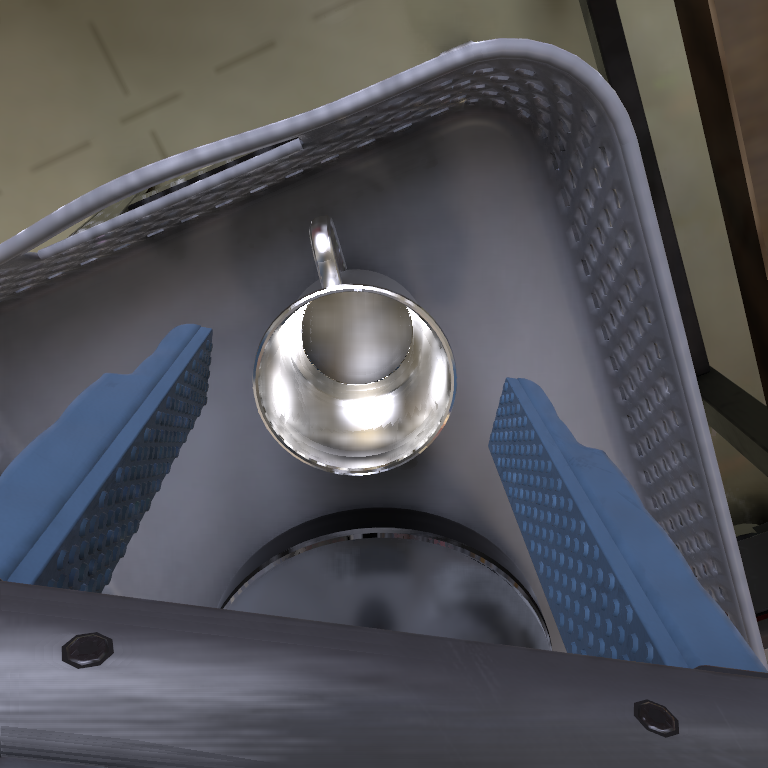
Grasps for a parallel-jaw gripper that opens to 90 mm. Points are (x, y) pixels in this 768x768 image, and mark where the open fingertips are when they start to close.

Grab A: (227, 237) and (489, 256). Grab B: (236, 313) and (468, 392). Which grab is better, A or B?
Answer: B

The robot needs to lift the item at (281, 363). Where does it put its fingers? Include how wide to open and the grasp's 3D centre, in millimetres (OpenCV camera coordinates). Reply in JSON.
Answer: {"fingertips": [[231, 349], [479, 357]], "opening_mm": 84, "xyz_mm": [-9, -10, 235]}

